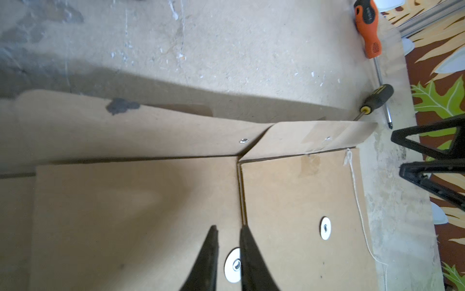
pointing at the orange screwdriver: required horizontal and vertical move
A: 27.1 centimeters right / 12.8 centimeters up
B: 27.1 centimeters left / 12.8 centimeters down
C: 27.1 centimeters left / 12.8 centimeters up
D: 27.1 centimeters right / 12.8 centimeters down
A

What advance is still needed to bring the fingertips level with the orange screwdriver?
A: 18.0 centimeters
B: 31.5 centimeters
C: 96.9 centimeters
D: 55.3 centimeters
B

